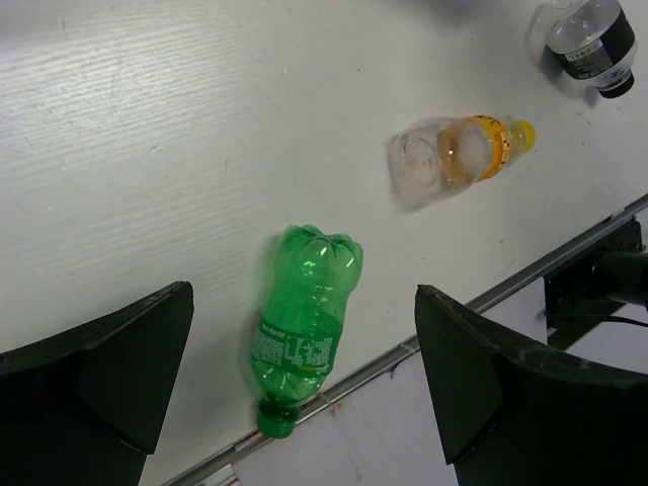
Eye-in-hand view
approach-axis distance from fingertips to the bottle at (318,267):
7 cm.
